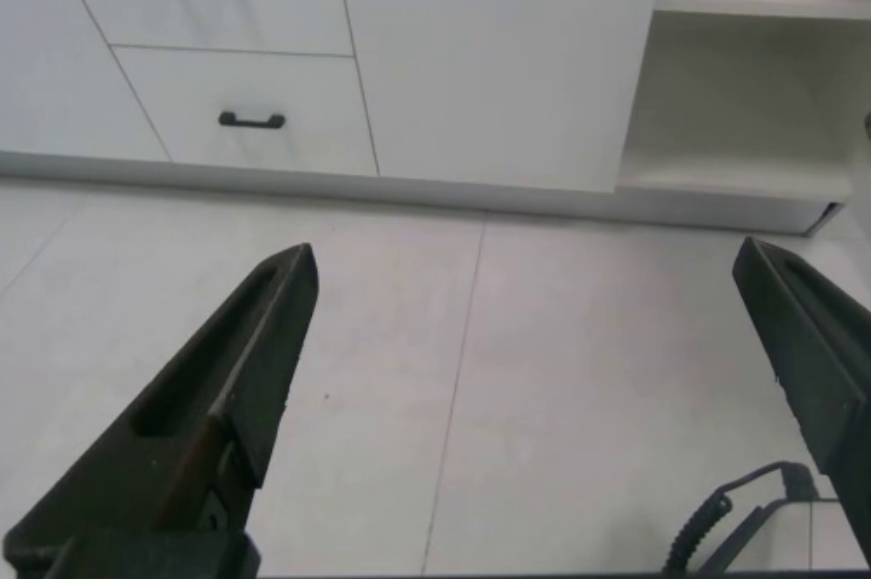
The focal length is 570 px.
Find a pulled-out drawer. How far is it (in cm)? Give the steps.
Pixel: (264, 111)
Edges: (145, 106), (365, 116)
Apparent size = √((365 − 145)² + (116 − 106)²) = 220 px
Real size ≈ 35.5 cm
Depth = focal length × real size ÷ apparent size = 570 × 35.5 ÷ 220 = 92.0 cm
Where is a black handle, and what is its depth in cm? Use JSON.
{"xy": [229, 120], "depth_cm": 86.5}
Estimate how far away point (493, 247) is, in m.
0.977
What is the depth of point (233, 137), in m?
0.909
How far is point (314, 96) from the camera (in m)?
0.830
